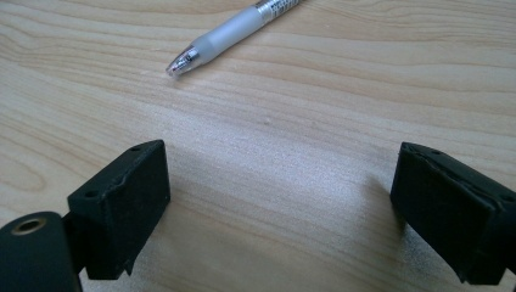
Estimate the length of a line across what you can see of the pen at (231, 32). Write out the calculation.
Physical size ≈ 1.1 cm
Edge pixels: (225, 22), (237, 42)
Size in the image = √((237 - 225)² + (42 - 22)²) = 23 px
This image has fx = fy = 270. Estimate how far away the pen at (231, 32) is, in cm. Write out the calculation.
Depth = focal length × physical size / size in the image = 270 × 1.1 / 23 = 12.9 cm
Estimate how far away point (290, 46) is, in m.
0.14
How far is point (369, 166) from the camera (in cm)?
10.7
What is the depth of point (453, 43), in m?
0.14
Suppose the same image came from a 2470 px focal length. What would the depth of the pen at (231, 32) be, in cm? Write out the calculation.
Depth = focal length × physical size / size in the image = 2470 × 1.1 / 23 = 118.1 cm
